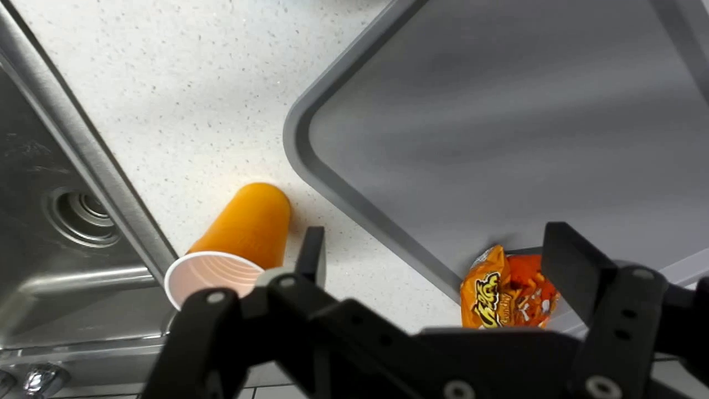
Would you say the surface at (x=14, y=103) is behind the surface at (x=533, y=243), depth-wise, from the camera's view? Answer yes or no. Yes
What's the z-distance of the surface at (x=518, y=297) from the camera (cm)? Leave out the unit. 38.2
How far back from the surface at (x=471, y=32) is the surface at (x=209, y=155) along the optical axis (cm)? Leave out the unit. 7.9
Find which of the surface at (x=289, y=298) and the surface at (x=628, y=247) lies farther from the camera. surface at (x=628, y=247)
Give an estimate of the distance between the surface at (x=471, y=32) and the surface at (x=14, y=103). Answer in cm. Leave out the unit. 55.0
